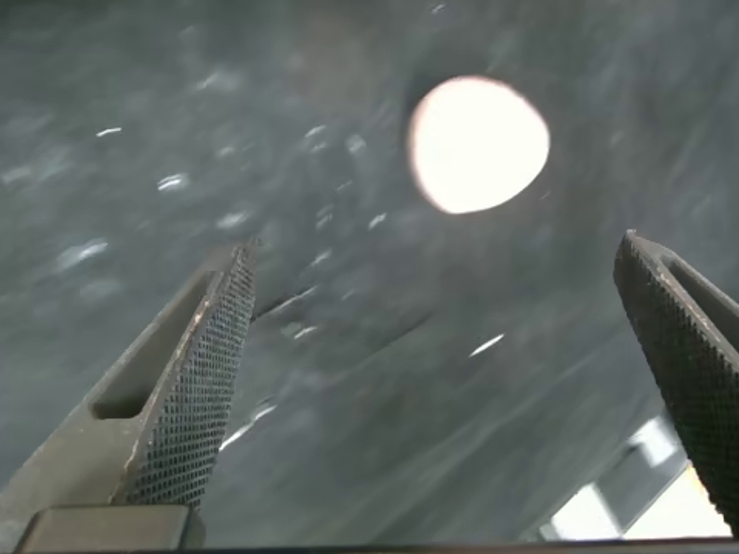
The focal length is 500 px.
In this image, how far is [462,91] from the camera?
0.248 m

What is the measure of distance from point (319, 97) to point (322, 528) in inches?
9.37

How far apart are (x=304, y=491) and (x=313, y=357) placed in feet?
0.260

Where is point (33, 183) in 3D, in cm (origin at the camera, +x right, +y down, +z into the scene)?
(-12.5, -3.5, 18.9)

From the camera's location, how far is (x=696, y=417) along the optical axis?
88 millimetres

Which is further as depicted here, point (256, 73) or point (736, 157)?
point (736, 157)

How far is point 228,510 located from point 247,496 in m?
0.011

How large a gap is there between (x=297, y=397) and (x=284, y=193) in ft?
0.352

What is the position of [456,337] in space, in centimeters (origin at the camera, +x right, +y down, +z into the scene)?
(5.5, 3.8, 31.0)

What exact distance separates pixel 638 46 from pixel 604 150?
0.073 metres

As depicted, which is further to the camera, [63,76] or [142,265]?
[142,265]

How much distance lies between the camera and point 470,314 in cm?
31.1

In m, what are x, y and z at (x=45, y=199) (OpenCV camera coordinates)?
(-0.122, -0.029, 0.192)

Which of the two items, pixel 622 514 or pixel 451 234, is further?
pixel 622 514

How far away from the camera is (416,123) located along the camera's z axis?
10.10 inches

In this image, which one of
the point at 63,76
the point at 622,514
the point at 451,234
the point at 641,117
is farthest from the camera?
the point at 622,514

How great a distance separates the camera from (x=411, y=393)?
303 millimetres

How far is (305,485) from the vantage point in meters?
0.279

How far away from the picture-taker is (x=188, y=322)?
0.094 metres

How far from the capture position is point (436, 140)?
0.827 feet

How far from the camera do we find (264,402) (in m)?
0.256

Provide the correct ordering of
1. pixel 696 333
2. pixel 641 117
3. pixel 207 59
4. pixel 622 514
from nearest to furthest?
pixel 696 333, pixel 207 59, pixel 641 117, pixel 622 514

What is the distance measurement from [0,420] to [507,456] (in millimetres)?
301
